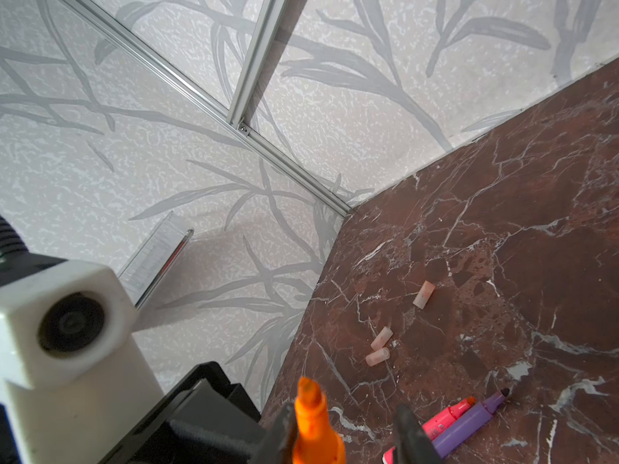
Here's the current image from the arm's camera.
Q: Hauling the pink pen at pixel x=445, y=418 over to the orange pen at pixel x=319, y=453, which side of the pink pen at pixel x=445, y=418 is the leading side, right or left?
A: Left.
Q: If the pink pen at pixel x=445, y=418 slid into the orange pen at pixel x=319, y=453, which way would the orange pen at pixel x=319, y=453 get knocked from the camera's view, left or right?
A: Left.
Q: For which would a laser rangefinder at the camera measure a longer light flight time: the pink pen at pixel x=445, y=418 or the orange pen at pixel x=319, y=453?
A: The pink pen.
